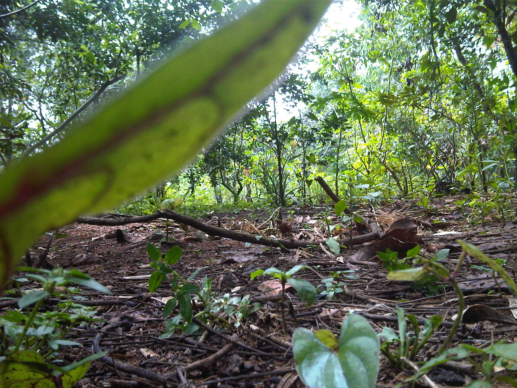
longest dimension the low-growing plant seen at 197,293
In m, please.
0.178 metres.
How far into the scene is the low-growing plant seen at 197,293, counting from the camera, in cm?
66.3 centimetres.
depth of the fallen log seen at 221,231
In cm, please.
117.4 centimetres.
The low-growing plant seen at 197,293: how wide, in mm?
111 millimetres.
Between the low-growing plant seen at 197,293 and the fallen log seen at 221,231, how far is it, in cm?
51.3 centimetres.
